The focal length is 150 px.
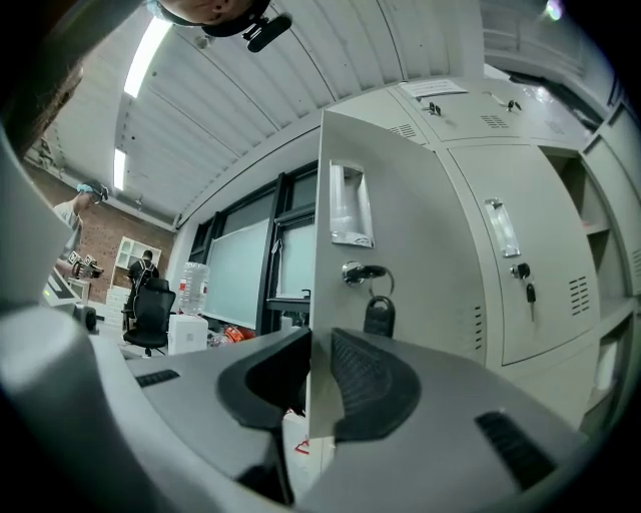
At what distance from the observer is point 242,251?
181.3 centimetres

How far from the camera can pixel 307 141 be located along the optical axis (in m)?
1.358

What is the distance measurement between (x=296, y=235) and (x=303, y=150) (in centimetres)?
95.7

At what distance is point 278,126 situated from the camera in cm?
142.5

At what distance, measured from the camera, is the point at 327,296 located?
119mm

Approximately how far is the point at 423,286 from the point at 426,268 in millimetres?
21

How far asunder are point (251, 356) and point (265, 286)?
1332mm

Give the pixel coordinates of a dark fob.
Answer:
[378,313]

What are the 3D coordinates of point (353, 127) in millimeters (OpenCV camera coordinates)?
(50, -191, 186)

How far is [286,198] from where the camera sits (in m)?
1.730

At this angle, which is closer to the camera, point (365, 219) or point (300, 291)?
point (365, 219)

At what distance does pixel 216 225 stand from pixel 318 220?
10.114 ft

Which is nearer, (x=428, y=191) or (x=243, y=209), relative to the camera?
(x=428, y=191)

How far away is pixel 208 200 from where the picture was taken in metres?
2.224

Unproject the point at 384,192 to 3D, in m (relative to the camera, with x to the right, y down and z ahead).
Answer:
(0.073, -0.070, 0.158)

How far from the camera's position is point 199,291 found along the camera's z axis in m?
1.097

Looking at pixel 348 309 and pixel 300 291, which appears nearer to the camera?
pixel 348 309

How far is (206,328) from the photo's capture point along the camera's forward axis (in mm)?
1003
